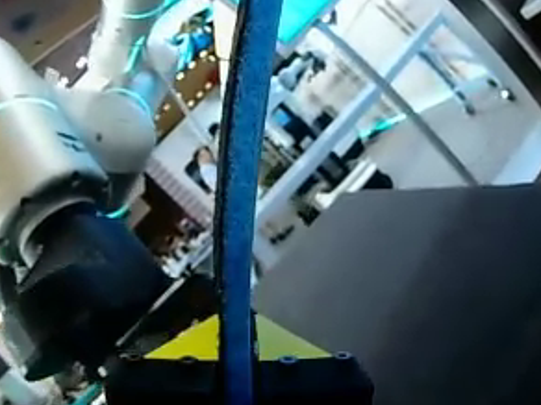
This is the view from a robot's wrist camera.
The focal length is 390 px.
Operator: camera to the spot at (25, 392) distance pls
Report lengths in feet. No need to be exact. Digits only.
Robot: 13
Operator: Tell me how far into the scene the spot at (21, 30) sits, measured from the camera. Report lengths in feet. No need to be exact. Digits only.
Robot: 17
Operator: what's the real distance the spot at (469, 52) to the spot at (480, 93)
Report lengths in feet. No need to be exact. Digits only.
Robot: 2
